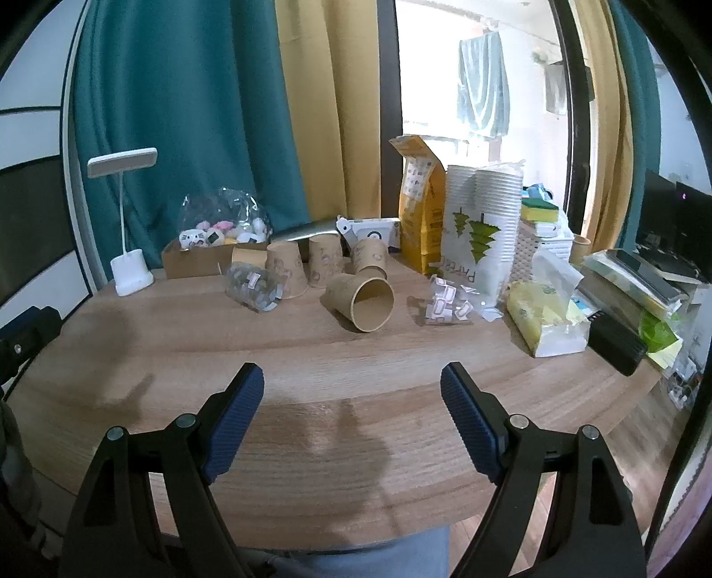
Input: Estimate how far from the lens the surface at x=252, y=79 is. In metres, please.
Output: 0.416
Input: Estimate how far from the lens the surface at x=413, y=140 is. In metres, please.
Output: 0.402
Input: Estimate how far from the lens the surface at x=330, y=245 is. In metres, please.
Output: 0.466
Input: Estimate how far from the lens the surface at x=162, y=223 is. In metres, please.
Output: 0.574
Input: Estimate how far from the lens the surface at x=537, y=232 is. In metres, please.
Output: 0.337
Input: Estimate how far from the lens the surface at x=256, y=126 is. In metres, please.
Output: 0.485
Input: What distance is the surface at x=348, y=331 from the camera at in metres?
Output: 0.371
